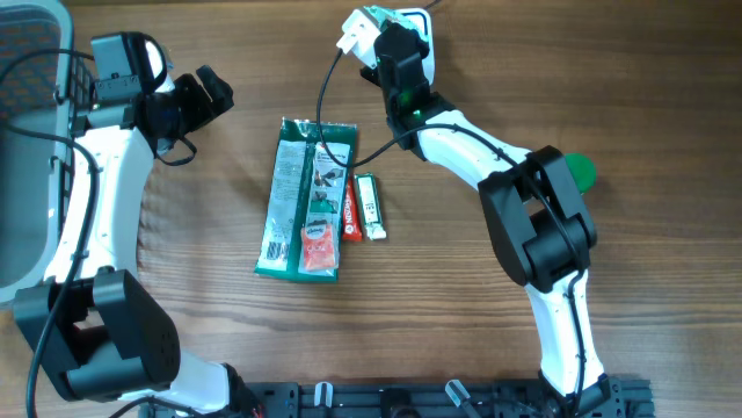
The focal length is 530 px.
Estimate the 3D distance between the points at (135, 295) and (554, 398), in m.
0.54
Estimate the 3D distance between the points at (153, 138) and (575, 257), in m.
0.48
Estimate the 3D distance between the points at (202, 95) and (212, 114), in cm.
2.8
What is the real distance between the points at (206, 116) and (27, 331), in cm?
38.0
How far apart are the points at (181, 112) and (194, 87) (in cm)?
4.5
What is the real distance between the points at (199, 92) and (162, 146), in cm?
9.8
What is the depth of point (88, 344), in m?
0.46
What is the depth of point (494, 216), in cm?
55.5
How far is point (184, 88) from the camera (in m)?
0.72
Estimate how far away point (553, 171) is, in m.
0.55
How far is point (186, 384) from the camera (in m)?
0.57
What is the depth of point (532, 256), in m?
0.55
